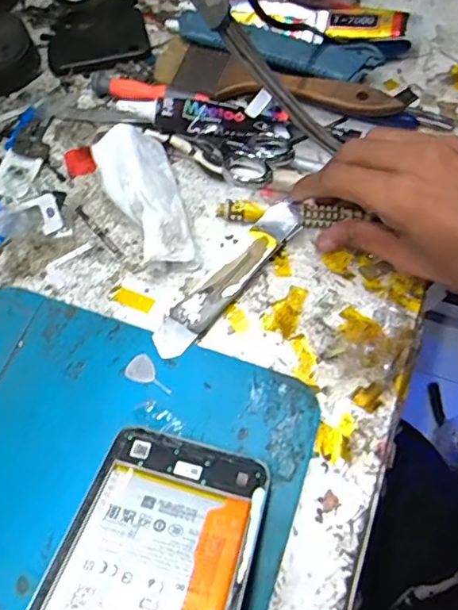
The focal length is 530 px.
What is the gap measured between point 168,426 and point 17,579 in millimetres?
93

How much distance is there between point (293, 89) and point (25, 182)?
0.187 metres

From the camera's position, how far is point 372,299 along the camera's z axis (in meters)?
0.304

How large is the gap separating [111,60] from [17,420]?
26.2 centimetres

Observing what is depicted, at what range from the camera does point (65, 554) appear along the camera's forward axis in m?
0.222

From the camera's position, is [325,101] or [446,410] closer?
[325,101]

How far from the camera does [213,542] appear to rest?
229 millimetres

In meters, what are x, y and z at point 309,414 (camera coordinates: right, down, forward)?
(0.041, 0.056, 0.273)

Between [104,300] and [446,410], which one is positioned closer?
[104,300]

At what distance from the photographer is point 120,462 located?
0.253m

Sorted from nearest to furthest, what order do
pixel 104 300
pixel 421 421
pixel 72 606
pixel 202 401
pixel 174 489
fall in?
pixel 72 606
pixel 174 489
pixel 202 401
pixel 104 300
pixel 421 421

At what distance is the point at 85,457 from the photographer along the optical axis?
27.1cm

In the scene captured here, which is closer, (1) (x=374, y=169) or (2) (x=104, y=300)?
(1) (x=374, y=169)

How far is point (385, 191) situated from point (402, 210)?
0.040 ft

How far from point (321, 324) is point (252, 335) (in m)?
0.039

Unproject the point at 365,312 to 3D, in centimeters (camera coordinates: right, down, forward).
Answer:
(7.8, 0.4, 30.0)

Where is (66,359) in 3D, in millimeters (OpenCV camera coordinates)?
(-87, 29, 290)

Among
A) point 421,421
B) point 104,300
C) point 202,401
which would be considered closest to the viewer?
point 202,401

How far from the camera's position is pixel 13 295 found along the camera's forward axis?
30.6 cm

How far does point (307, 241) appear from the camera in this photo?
1.055ft

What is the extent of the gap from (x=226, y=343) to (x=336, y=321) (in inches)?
2.49

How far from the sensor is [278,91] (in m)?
0.279

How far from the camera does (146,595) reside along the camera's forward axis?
8.38 inches
